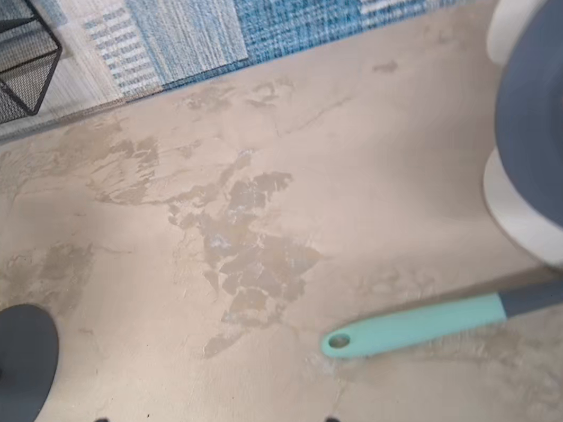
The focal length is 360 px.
- Find the distance between pixel (139, 410) and pixel (408, 240). (Unit: centimetres)
- Somewhere around 23.7 centimeters.
- For the log: distance between pixel (521, 153) and pixel (241, 347)? (Unit: centimetres)
- My estimate is 19.7 centimeters.
- From the camera's viewpoint, is pixel (557, 149) closer in than pixel (97, 401)?
- Yes.
